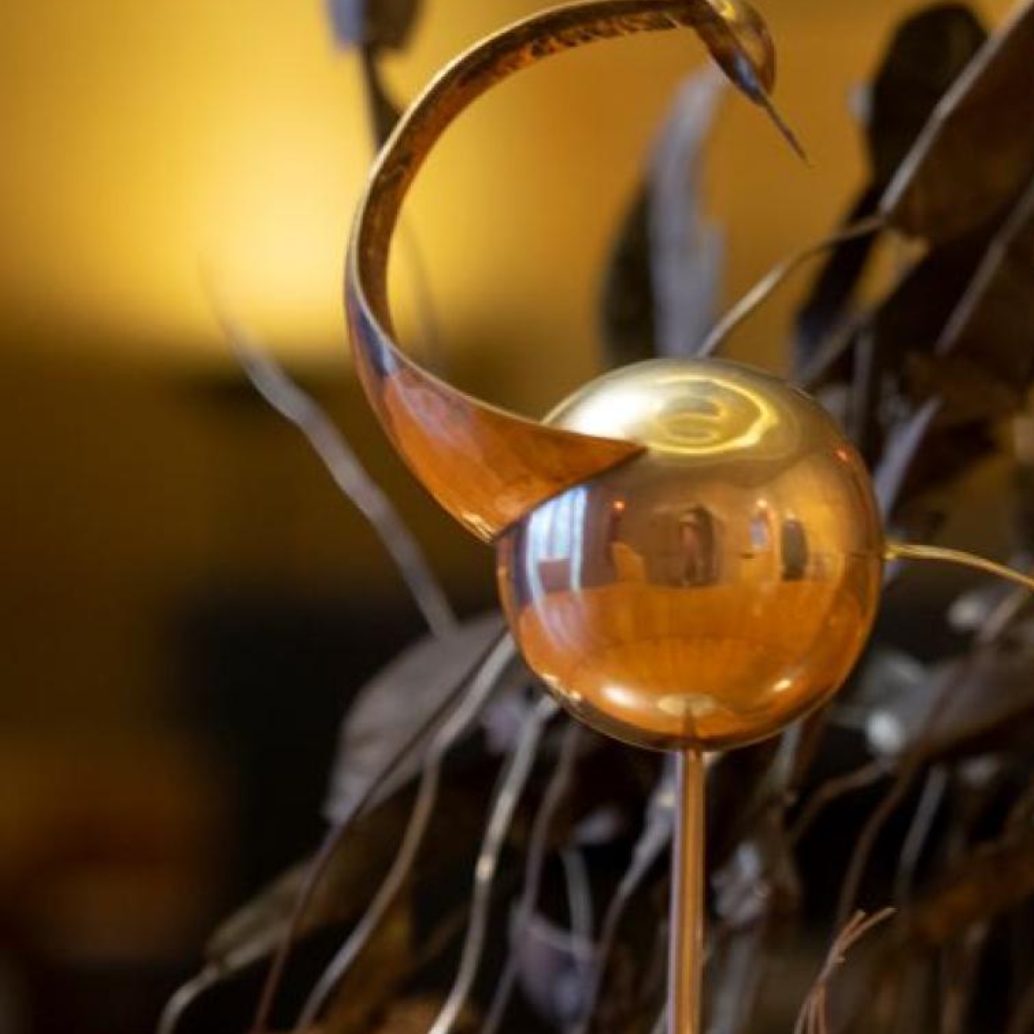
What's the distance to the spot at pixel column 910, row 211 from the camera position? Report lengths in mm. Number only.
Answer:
983
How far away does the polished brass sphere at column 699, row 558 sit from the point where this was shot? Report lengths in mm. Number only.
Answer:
804
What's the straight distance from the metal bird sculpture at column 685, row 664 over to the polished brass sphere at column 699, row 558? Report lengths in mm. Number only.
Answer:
22
